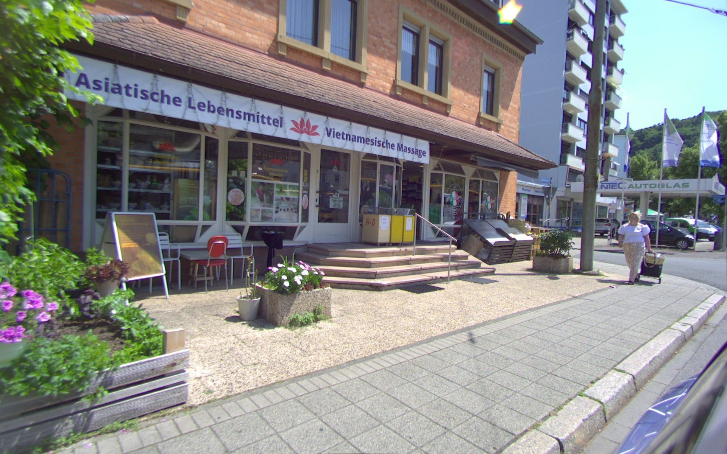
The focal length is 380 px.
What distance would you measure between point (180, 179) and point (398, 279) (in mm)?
4178

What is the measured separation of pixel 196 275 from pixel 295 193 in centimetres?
252

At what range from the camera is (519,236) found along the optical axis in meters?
11.7

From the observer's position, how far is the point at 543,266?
390 inches

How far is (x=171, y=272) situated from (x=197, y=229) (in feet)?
2.61

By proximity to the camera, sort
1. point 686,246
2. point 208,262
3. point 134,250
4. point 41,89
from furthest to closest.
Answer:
point 686,246
point 208,262
point 134,250
point 41,89

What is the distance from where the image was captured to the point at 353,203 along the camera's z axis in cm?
902

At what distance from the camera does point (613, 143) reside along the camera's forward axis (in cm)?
4038

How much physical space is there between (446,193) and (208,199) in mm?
8626

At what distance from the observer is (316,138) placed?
6.46 meters

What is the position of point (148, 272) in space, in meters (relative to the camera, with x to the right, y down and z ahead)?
(-2.85, 0.66, 5.10)

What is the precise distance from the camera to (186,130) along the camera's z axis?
6.28 metres

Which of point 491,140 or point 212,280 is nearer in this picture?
point 212,280

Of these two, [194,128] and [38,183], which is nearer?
[38,183]

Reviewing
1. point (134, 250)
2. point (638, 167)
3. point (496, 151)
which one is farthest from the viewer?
point (638, 167)

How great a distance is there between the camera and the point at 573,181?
1268 inches

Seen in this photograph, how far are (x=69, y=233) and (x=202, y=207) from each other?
6.61ft

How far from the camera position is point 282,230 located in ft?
25.7

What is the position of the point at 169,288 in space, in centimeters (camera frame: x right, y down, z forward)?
(-294, 98, 584)

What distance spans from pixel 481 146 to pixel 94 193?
8.34m

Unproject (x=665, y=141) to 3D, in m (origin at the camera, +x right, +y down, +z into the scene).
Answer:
(16.84, -4.30, 20.62)

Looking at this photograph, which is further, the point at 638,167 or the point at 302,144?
the point at 638,167

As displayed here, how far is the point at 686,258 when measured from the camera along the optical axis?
1539cm
